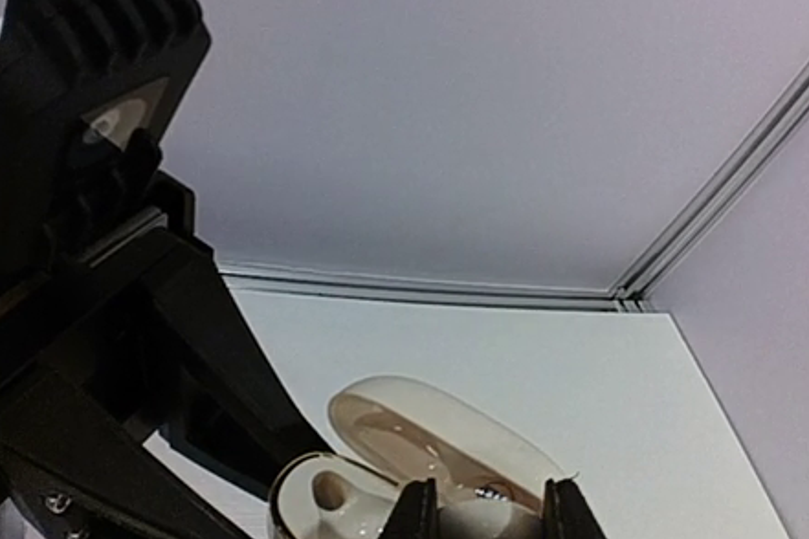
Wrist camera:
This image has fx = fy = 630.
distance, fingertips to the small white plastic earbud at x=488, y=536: 1 cm
